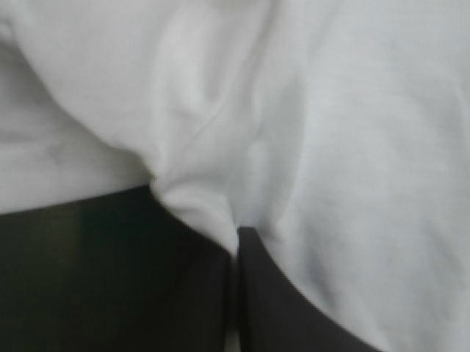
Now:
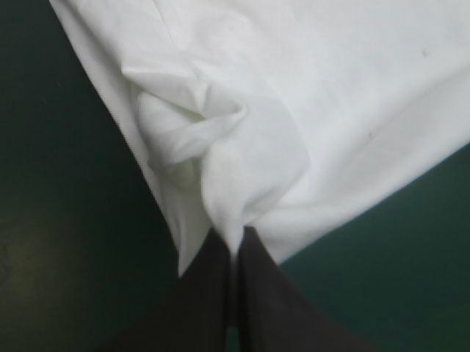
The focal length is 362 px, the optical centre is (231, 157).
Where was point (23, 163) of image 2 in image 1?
out of view
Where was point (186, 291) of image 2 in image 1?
on the gripper
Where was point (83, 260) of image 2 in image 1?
out of view
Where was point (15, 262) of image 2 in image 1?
out of view
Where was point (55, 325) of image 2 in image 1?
out of view
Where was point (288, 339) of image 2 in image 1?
on the gripper
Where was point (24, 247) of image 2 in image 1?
out of view
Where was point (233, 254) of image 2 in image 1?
on the gripper
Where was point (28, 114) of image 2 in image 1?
out of view
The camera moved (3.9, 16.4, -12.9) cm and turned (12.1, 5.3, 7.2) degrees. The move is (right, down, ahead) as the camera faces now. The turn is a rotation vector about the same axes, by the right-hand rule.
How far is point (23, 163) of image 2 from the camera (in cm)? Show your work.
In image 1: out of view, so can't triangulate
Depth ~ 20.8 cm
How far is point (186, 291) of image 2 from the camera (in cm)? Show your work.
In image 1: it moves with the camera, so can't triangulate
Depth ~ 7.9 cm
